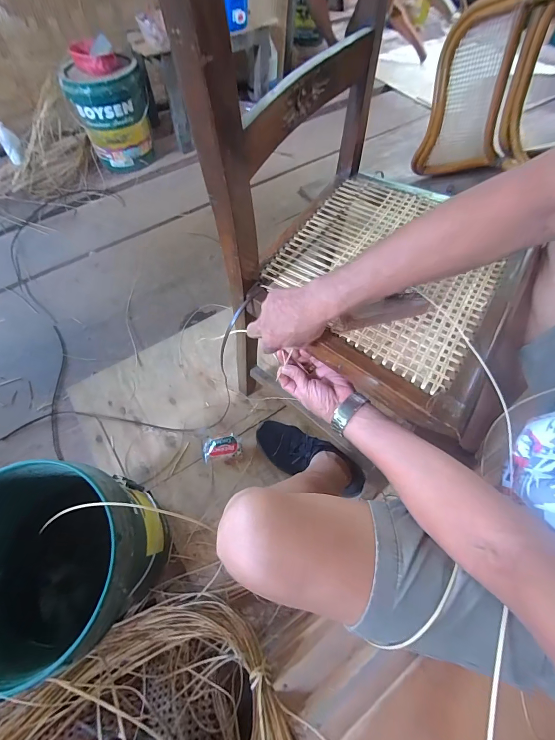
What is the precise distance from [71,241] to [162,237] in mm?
354

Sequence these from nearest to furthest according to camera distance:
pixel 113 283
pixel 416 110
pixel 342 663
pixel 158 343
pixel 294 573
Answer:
pixel 294 573, pixel 342 663, pixel 158 343, pixel 113 283, pixel 416 110

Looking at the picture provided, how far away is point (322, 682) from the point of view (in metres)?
0.488

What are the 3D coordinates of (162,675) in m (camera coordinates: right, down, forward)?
(-0.220, 0.574, 0.599)

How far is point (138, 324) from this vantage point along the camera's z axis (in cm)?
104.1

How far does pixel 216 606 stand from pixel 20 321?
1040 mm

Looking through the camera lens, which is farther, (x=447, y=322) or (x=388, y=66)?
(x=388, y=66)

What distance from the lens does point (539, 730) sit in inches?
16.36

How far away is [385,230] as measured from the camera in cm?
62.0

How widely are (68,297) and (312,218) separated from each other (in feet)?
2.975

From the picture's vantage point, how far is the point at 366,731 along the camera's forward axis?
391 mm

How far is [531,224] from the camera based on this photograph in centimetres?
31.0

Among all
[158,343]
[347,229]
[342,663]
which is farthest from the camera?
[158,343]

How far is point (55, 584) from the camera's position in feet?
1.790

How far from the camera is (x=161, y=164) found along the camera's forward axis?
1.399 m

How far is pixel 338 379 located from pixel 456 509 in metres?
0.232

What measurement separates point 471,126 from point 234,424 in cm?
126.2

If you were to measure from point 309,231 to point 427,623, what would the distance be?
584mm

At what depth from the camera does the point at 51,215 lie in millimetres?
1235

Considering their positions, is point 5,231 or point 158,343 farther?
point 5,231

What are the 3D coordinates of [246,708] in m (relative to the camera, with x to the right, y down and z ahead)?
(-0.058, 0.571, 0.551)

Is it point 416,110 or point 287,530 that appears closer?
point 287,530

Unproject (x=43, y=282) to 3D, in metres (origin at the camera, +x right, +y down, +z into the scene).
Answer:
(-0.842, -0.311, 1.102)
